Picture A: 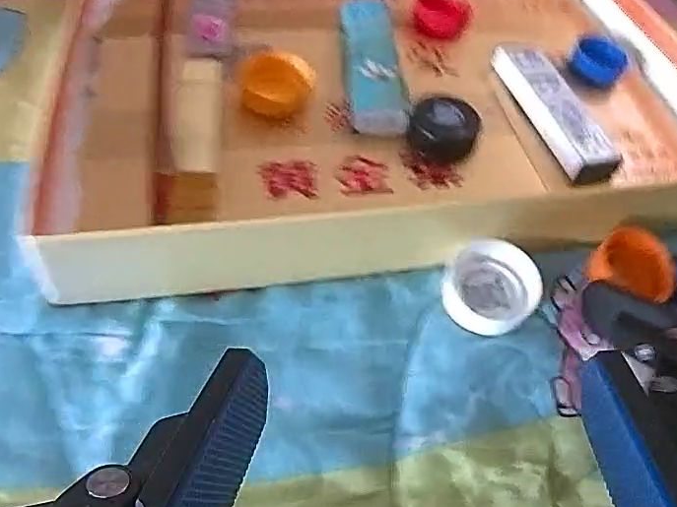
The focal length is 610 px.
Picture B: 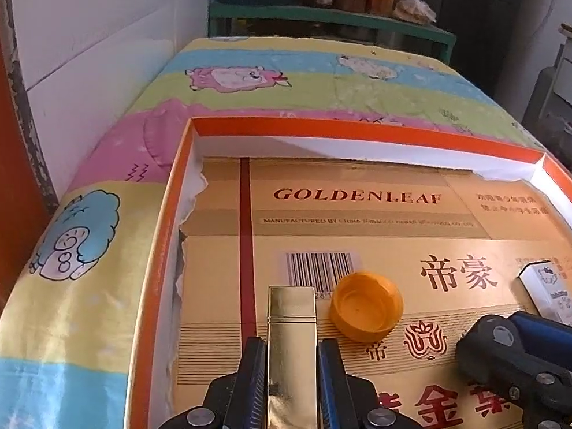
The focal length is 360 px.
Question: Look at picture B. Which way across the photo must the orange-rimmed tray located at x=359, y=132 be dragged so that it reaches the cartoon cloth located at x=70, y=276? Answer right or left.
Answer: Left

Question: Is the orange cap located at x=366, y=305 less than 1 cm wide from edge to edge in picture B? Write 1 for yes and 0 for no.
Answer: 0

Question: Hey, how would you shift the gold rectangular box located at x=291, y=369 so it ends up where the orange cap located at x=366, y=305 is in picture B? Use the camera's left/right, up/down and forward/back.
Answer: Right 3.2 cm, up 1.7 cm, forward 3.4 cm

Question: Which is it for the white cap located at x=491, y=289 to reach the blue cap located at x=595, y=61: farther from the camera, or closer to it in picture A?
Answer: Farther

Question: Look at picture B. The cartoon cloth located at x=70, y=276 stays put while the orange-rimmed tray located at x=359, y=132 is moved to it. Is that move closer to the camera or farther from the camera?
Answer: Closer

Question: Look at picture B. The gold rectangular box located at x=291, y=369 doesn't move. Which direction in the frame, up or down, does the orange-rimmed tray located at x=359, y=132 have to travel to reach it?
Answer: Down

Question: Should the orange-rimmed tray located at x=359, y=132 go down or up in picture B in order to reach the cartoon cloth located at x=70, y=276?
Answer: Down

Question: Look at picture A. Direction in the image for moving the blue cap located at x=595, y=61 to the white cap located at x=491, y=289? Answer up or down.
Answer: Down

